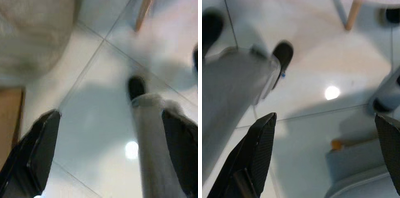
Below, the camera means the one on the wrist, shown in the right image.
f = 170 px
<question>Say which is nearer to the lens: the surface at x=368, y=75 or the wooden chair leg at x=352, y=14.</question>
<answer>the wooden chair leg at x=352, y=14</answer>
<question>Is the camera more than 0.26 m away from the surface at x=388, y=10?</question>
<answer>yes</answer>
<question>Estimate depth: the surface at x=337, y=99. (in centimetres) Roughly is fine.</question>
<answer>61 cm</answer>
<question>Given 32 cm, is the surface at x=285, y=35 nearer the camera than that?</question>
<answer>no</answer>
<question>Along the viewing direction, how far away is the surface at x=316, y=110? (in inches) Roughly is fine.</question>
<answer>24 in</answer>
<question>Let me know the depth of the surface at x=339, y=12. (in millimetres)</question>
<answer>529 mm</answer>
